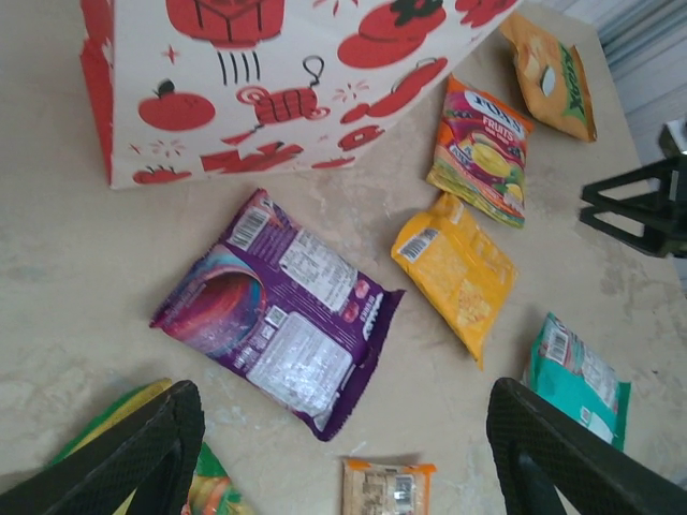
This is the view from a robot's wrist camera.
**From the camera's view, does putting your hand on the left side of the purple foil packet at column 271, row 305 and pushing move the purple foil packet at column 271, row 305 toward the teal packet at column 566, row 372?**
yes

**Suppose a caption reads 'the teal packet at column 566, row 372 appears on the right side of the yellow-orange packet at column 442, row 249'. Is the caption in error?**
no

